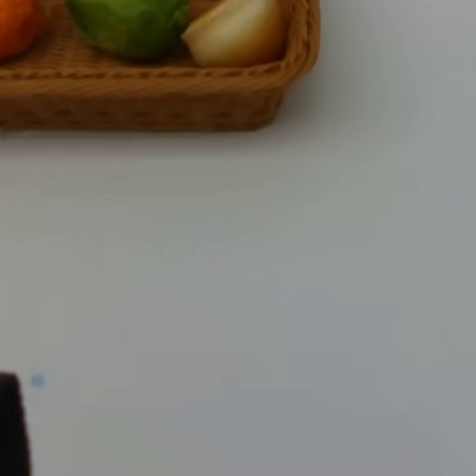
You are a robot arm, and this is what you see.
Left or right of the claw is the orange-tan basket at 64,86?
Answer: It's left for the orange-tan basket at 64,86.
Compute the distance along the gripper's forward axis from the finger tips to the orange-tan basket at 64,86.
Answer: 0.372 m ahead.
